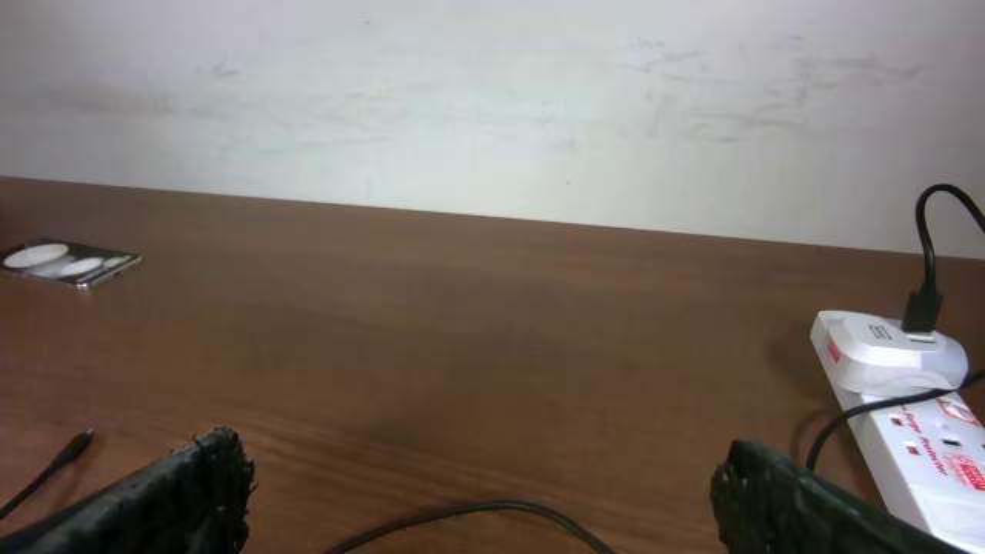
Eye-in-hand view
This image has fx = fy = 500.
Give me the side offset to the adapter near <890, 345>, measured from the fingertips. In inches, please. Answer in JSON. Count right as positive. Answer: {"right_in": 9.7}
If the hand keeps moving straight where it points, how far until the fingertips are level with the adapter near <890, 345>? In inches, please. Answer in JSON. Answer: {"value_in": 7.5}
